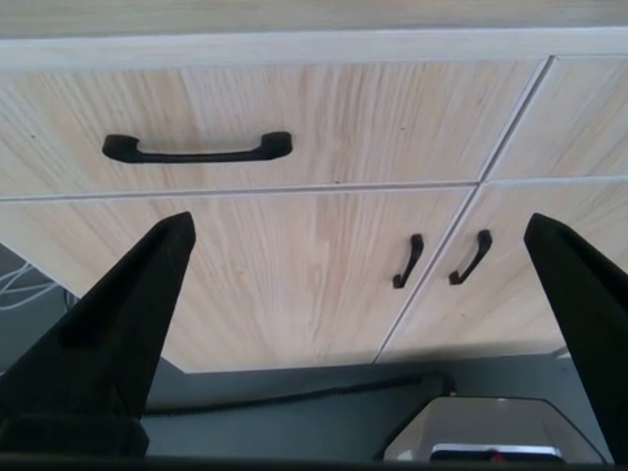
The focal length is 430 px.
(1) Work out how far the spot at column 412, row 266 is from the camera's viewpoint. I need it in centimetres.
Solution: About 47.5 centimetres.
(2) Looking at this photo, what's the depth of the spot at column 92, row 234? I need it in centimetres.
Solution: Depth: 42.2 centimetres.
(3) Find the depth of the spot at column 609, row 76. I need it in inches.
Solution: It's about 10.7 inches away.
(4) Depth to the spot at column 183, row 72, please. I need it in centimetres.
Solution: Roughly 25.8 centimetres from the viewpoint.
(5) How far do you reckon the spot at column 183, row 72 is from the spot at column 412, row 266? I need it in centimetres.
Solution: The distance is about 31.4 centimetres.
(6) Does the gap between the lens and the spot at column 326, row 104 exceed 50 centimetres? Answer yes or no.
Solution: no
